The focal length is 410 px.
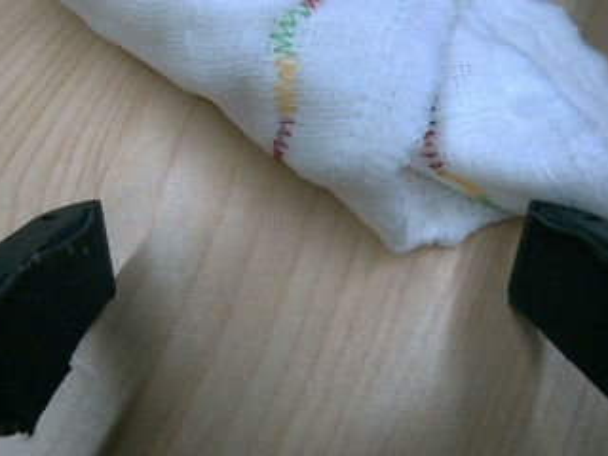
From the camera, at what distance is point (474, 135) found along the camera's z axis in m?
0.086

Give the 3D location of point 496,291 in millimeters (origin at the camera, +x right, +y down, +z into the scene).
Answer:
(44, 15, 98)

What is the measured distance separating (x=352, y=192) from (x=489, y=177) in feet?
0.096

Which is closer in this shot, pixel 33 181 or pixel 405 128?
pixel 405 128

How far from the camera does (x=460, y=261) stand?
100 millimetres

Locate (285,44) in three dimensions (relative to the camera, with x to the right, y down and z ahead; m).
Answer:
(-0.004, -0.037, 0.083)

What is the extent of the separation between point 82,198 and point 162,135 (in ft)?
0.086

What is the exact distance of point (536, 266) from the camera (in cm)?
7.9

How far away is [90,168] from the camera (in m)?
0.104

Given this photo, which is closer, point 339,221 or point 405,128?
point 405,128

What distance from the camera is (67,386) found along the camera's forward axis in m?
0.083

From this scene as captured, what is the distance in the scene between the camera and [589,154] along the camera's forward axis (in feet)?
0.247

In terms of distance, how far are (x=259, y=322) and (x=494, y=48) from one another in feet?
0.244

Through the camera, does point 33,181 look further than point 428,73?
Yes

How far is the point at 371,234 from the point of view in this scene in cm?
10.1

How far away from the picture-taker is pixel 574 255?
7.1 cm

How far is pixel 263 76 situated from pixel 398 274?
0.176 feet

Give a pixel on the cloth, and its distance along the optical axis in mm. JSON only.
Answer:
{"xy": [437, 114], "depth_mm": 85}
